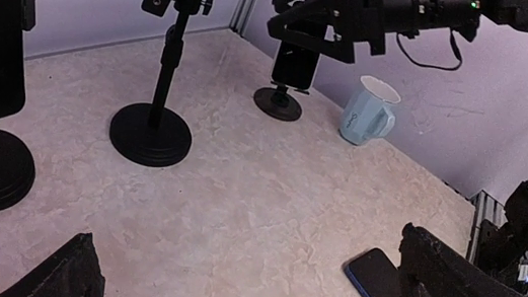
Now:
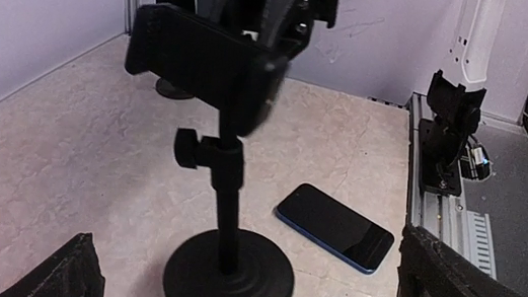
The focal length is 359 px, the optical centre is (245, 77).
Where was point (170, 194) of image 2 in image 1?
[250, 214]
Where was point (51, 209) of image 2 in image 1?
[120, 185]
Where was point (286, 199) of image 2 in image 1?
[358, 258]
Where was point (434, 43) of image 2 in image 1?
[519, 150]
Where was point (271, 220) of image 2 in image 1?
[338, 274]
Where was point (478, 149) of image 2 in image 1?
[525, 266]
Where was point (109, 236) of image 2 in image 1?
[177, 238]
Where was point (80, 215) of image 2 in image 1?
[151, 204]
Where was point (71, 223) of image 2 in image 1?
[140, 209]
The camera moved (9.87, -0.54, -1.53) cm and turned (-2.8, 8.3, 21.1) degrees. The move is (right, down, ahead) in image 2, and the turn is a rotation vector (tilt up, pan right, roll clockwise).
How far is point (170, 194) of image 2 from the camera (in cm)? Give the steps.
Match in image 1: (250, 214)
Lens distortion: too large to triangulate
Estimated depth ≈ 43.9 cm
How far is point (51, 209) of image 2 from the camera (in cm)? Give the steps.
Match in image 1: (120, 185)
Lens distortion: too large to triangulate
Estimated depth ≈ 38.6 cm
